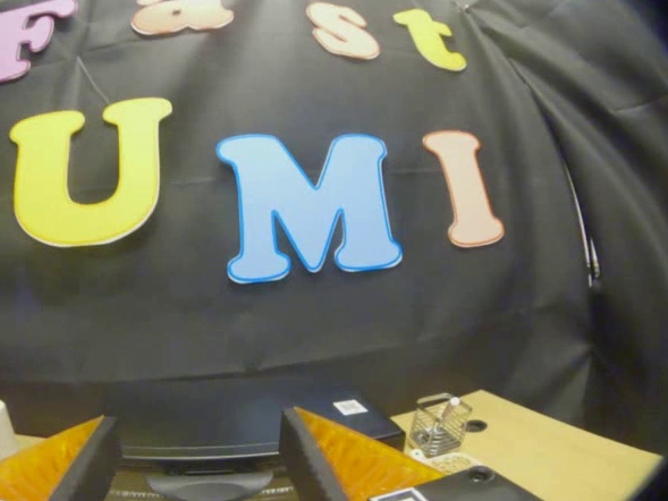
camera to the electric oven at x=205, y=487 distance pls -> Roughly 24.8 centimeters from the viewpoint.
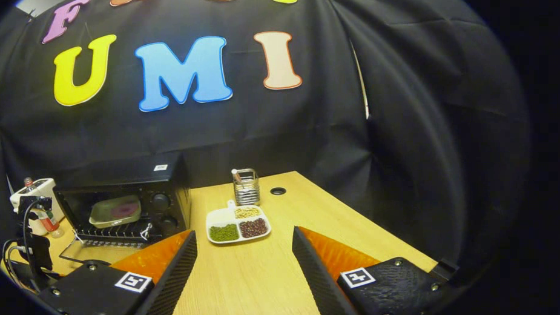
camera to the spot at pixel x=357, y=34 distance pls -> Roughly 67.5 centimeters from the viewpoint.
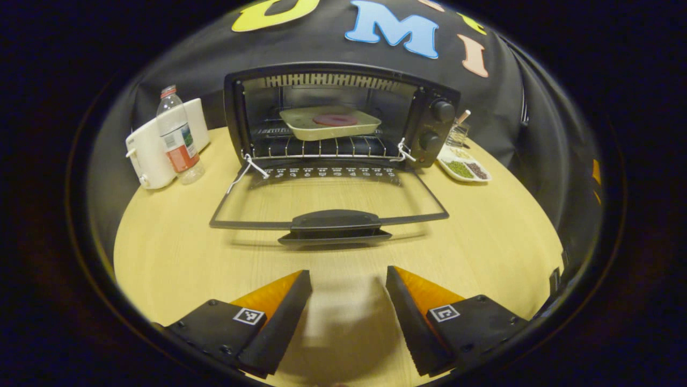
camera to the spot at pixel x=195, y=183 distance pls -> Roughly 26.5 centimeters from the viewpoint.
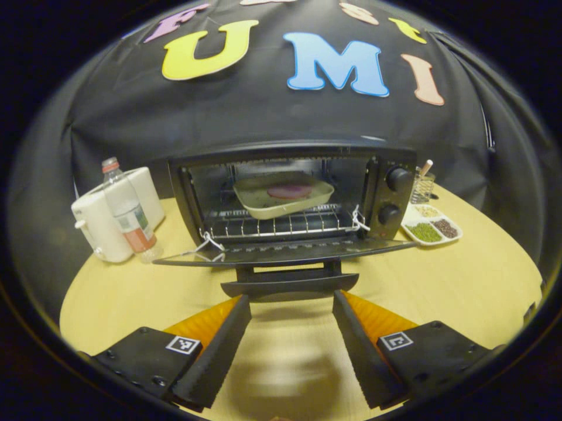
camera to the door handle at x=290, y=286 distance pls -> Roughly 14.5 centimeters from the viewpoint.
